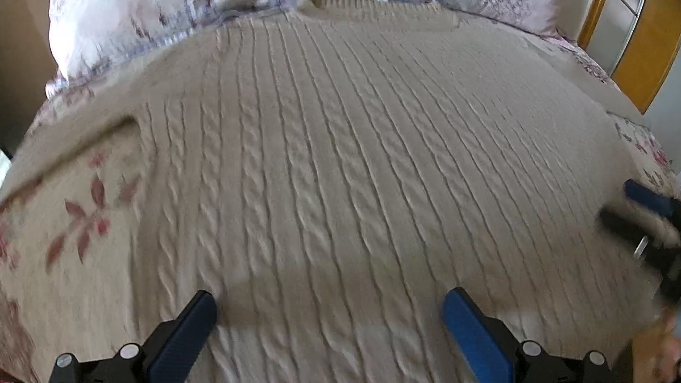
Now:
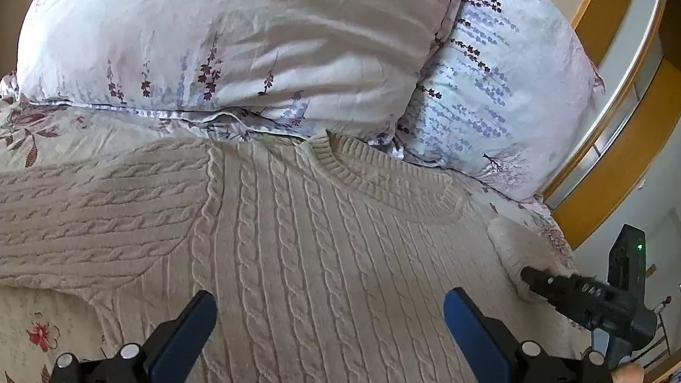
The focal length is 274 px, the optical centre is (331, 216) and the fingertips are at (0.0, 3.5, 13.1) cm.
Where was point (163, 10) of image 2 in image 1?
out of view
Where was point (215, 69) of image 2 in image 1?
out of view
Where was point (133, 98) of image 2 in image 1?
[156, 30]
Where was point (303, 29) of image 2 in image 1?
out of view
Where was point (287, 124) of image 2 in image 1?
[276, 3]
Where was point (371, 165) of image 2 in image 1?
[354, 8]
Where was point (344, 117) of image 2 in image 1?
out of view
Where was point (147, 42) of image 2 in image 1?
out of view
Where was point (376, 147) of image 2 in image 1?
out of view
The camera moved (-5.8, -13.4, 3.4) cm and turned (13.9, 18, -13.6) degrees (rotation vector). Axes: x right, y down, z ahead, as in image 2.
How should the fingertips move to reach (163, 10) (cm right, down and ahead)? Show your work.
Match in image 1: out of view, so can't triangulate
Depth by eye ≈ 14.6 cm
Right of the camera ≈ -14.0 cm
Down from the camera ≈ -17.2 cm
From the fingertips = (right, down, depth) − fingertips = (-14.0, -17.2, 14.6) − (0.0, 3.5, 13.1) = (-14.0, -20.7, 1.5) cm
Would the fingertips close on that exact spot? no
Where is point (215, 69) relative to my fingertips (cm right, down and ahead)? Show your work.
Match in image 1: out of view, so can't triangulate
Depth by eye ≈ 20.1 cm
Right of the camera ≈ -10.2 cm
Down from the camera ≈ -12.9 cm
From the fingertips = (right, down, depth) − fingertips = (-10.2, -12.9, 20.1) − (0.0, 3.5, 13.1) = (-10.2, -16.4, 7.0) cm
Would the fingertips close on that exact spot? no
